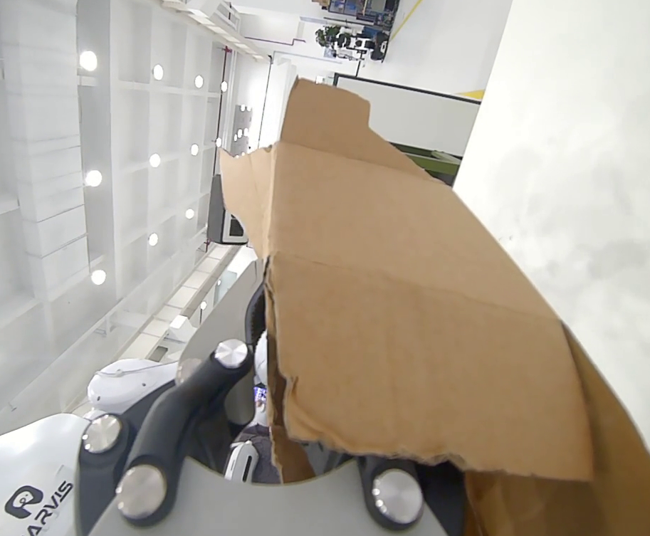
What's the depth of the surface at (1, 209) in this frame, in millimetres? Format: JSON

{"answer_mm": 3407}

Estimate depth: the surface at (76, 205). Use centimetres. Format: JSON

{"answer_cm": 423.2}

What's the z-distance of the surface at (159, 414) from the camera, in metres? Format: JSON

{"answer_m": 0.068}

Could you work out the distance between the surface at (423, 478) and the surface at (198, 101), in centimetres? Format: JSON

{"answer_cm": 773.7}

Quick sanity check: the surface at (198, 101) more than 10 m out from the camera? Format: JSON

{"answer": false}

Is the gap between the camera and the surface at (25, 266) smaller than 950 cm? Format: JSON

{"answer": true}

